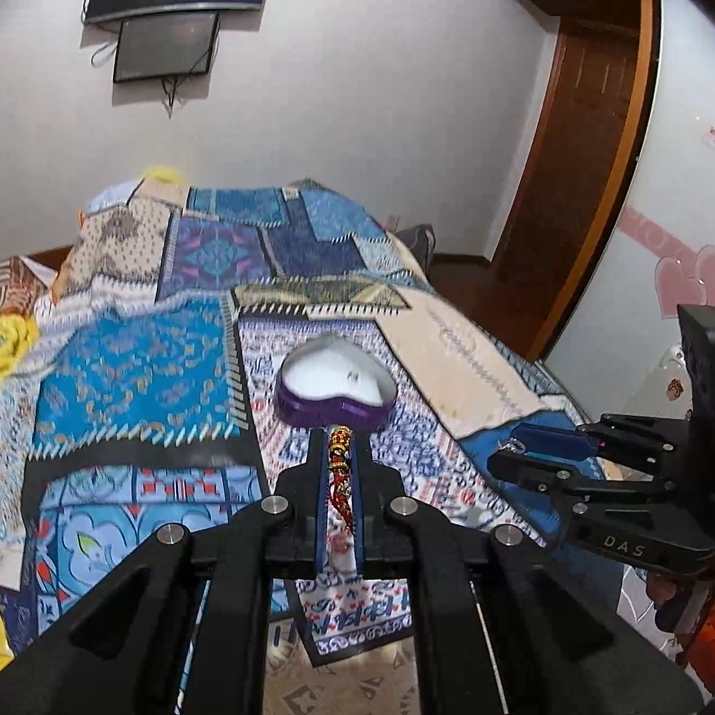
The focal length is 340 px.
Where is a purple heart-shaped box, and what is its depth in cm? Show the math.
Position in the image: (329, 380)
Edge pixels: (277, 378), (396, 385)
Size in the image = √((396 - 277)² + (385 - 378)²) = 119 px
Real size ≈ 10.0 cm
Distance = focal length × real size / size in the image = 340 × 10.0 / 119 = 28.6 cm
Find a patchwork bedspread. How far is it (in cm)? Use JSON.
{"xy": [137, 418], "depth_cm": 23.4}
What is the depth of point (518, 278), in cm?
191.3
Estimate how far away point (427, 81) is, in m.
1.23
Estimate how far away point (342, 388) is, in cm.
27.9
